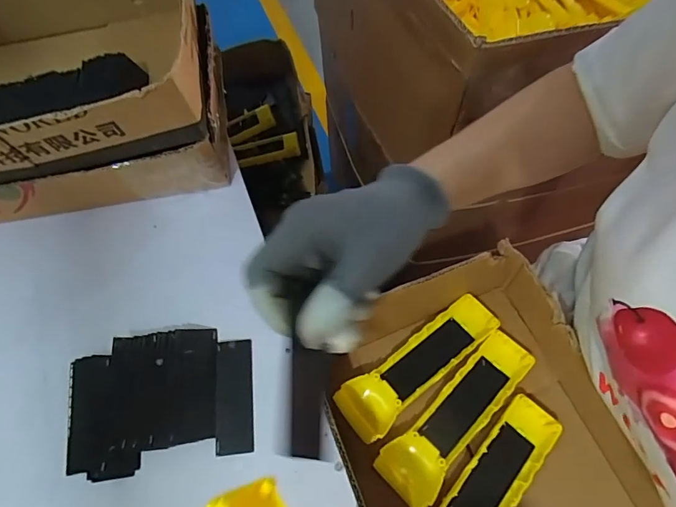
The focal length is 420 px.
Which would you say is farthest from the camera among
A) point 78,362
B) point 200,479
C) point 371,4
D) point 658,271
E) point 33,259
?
point 371,4

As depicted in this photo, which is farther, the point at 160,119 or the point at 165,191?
the point at 165,191

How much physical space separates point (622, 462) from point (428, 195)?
11.46 inches

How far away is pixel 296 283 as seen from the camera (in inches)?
9.24

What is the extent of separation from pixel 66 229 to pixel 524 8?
797 millimetres

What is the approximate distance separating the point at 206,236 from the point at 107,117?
0.491 feet

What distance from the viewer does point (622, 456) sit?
34.8 centimetres

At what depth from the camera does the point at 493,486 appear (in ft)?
1.140

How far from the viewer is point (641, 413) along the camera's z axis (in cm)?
24.2

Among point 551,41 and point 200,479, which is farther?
point 551,41

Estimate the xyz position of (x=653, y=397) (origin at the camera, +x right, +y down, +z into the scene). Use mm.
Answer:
(171, 78, 227)

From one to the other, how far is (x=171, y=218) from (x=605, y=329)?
39.9 centimetres

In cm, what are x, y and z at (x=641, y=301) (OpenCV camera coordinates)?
(16.6, 2.6, 22.9)

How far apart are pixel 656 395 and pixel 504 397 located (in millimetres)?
142

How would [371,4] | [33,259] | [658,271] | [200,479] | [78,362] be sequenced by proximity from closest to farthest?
[658,271]
[200,479]
[78,362]
[33,259]
[371,4]

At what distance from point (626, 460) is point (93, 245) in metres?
0.532

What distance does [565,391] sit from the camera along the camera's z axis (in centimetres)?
37.1

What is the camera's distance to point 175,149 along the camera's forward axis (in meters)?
0.382

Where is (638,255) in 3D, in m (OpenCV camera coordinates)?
(0.166, 0.001, 0.231)

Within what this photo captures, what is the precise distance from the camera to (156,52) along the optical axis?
1.591 ft

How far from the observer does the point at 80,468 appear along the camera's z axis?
12.74 inches

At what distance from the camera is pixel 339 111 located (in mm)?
884
